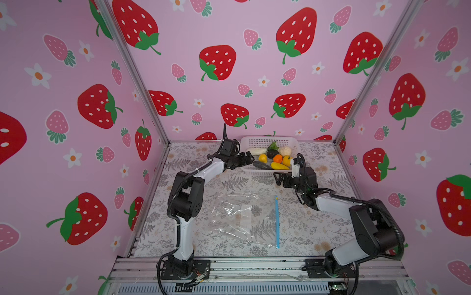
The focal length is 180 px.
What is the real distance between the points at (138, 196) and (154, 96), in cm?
55.9
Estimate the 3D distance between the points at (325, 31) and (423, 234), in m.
0.91
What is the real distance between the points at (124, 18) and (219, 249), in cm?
106.3
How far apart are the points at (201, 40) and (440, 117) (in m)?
0.97
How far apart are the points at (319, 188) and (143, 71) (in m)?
1.00
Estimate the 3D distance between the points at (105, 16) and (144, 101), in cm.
37.5
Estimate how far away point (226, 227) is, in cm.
87.3
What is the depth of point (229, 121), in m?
1.16
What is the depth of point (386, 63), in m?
0.85
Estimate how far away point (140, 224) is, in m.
0.92
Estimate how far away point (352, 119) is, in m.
1.11
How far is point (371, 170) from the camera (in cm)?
95.3
